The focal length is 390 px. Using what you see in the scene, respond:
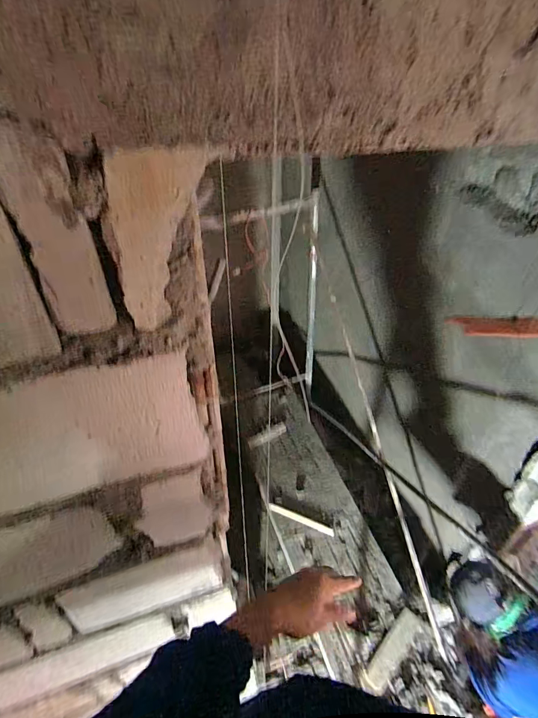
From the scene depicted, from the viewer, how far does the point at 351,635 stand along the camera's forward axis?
1.512 meters

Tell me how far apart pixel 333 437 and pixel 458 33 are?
2.142m

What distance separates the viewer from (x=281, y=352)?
240.6cm

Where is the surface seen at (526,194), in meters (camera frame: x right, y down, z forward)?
(0.749, -0.476, 1.125)

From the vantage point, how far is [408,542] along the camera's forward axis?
1525 millimetres

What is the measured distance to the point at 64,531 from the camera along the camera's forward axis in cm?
52.9

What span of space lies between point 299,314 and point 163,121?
2648mm

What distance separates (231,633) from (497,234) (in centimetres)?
133.8

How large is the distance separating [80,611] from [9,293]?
0.631 metres

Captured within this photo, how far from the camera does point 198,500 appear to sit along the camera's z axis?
0.607 metres

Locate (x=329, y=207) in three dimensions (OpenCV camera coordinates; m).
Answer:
(0.337, -0.843, 2.157)

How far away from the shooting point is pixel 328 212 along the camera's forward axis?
7.118 feet

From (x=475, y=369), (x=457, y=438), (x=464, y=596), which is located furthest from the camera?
(x=457, y=438)

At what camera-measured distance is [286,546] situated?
1.794 meters

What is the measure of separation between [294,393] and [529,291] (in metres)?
1.416

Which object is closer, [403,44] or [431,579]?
[403,44]

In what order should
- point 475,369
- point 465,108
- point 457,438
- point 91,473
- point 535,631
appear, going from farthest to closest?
point 457,438
point 475,369
point 535,631
point 91,473
point 465,108

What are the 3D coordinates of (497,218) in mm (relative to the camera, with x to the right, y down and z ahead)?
(733, -449, 1244)

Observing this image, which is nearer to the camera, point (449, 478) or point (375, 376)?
point (449, 478)

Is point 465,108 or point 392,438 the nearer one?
point 465,108

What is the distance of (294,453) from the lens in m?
2.083

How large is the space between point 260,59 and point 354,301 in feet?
6.339

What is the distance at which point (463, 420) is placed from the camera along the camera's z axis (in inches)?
59.53
